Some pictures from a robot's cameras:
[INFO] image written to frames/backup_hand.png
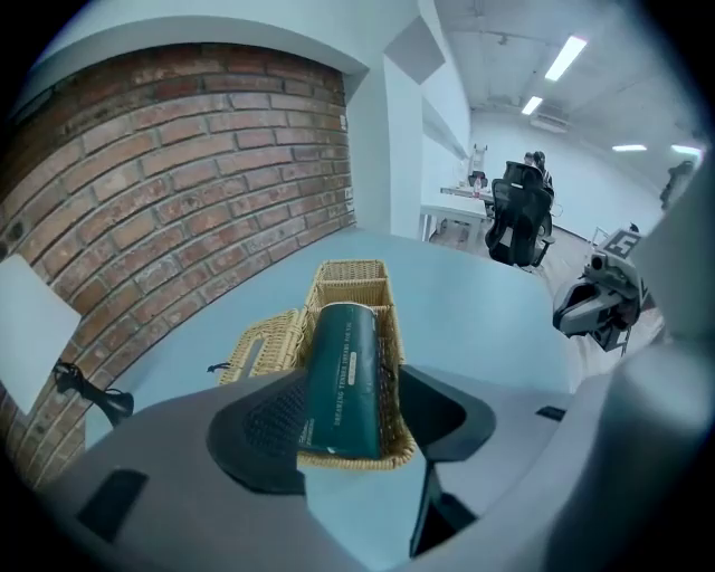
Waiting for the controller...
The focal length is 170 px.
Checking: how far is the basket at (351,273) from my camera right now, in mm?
Approx. 338 millimeters

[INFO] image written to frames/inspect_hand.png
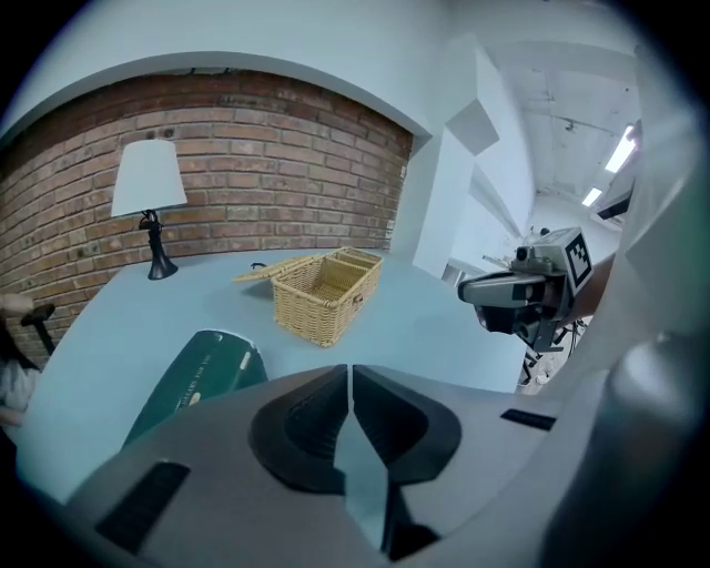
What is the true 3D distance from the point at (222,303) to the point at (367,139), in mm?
Approx. 857 millimeters

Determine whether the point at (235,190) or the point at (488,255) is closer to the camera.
The point at (235,190)

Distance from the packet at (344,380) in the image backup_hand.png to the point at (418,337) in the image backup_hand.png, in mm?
Approx. 197 millimeters

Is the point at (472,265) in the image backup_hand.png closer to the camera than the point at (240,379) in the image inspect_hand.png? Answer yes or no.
No

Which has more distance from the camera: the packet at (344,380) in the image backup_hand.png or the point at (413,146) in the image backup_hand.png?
The point at (413,146) in the image backup_hand.png

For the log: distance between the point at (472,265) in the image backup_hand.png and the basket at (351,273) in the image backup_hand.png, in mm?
Approx. 390 millimeters

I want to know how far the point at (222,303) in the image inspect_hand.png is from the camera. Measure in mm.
Approx. 305 millimeters

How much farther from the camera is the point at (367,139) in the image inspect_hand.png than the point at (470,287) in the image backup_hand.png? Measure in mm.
248 millimeters

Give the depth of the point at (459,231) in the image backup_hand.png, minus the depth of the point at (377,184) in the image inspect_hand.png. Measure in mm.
1760 millimeters

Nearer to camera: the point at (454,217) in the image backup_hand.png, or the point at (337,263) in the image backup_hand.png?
The point at (337,263) in the image backup_hand.png

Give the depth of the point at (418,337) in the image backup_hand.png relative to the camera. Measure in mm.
Approx. 285 millimeters

